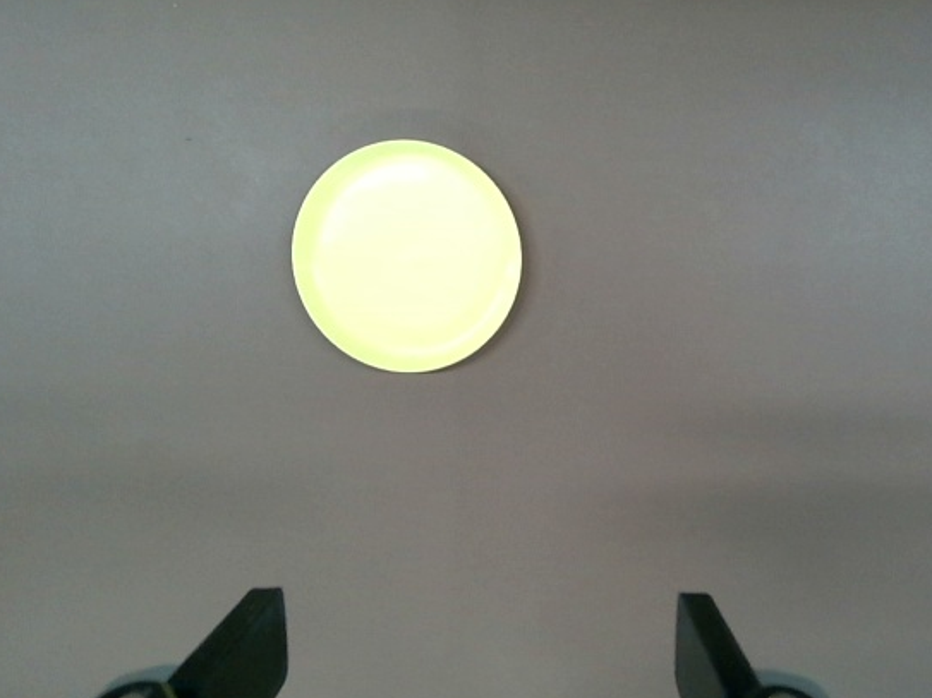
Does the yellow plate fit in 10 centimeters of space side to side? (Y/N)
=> N
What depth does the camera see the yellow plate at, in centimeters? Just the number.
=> 54.5
